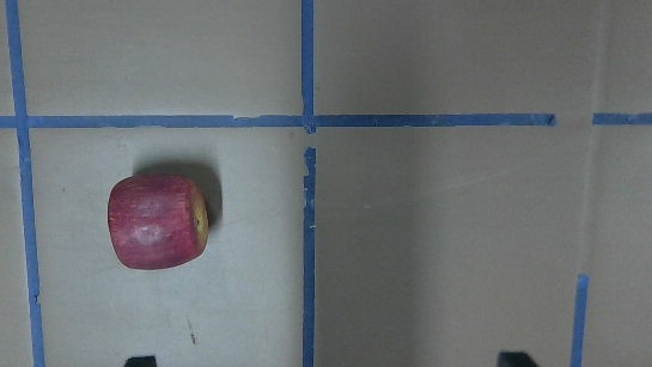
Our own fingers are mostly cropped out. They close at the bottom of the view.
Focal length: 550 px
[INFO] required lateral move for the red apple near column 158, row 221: Left
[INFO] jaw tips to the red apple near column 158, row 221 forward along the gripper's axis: 25 centimetres
